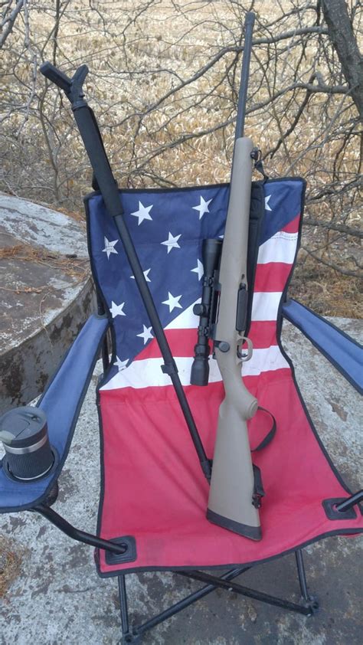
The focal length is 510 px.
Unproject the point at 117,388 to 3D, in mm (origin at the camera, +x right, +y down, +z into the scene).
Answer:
(-223, 231, 1763)

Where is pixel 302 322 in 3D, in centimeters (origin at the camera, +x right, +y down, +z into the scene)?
(39, 0, 165)

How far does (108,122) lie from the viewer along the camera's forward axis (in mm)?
5727

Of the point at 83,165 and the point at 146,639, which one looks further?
the point at 83,165

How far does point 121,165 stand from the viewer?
503 centimetres

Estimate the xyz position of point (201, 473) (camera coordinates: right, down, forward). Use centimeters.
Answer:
(6, 46, 155)

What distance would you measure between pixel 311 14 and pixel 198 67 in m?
2.03

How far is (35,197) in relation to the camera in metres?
4.73

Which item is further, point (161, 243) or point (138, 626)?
point (161, 243)

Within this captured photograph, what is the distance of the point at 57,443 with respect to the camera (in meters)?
1.17

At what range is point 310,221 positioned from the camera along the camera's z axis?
10.4 feet

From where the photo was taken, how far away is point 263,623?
1367 millimetres

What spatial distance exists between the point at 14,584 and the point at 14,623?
11 cm

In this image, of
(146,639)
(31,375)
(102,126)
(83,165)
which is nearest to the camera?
(146,639)

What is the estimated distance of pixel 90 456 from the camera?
1.83 m

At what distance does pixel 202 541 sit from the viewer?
1.24 m

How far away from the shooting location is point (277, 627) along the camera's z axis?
1.36 m

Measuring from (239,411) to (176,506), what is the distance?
0.32m

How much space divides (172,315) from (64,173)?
3.52m

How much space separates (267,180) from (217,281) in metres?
0.37

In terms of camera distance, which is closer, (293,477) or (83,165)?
(293,477)

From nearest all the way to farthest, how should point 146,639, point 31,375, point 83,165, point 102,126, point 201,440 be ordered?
point 146,639 < point 201,440 < point 31,375 < point 102,126 < point 83,165

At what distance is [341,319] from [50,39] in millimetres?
2817
